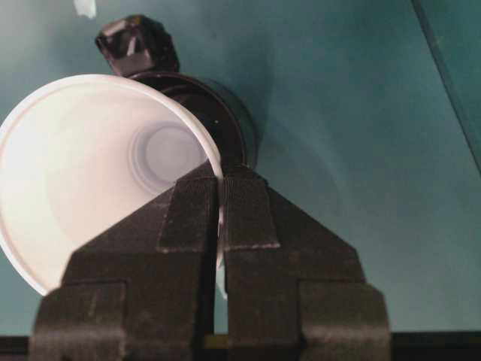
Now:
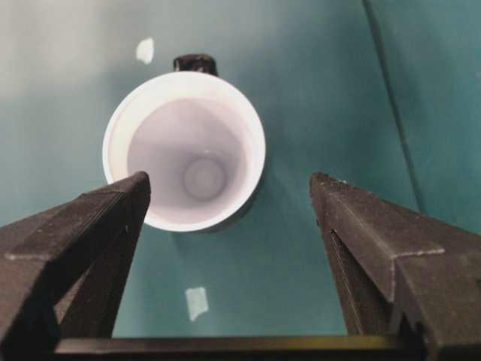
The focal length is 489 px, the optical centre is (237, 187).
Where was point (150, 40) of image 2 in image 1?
out of view
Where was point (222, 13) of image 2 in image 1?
out of view
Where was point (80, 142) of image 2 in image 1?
hidden
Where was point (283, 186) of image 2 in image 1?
[282, 130]
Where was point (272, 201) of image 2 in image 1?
[272, 151]
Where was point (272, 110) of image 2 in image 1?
[247, 38]
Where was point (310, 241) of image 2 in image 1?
[326, 186]
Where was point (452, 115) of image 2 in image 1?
out of view
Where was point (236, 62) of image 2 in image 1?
out of view
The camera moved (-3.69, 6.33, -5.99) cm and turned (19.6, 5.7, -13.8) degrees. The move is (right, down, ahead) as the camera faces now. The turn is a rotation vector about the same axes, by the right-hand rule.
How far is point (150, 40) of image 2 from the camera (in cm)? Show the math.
Same point in image 1: out of view, so can't triangulate
Depth ≈ 34.3 cm
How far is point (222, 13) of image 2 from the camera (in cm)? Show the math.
Same point in image 1: out of view, so can't triangulate
Depth ≈ 34.3 cm
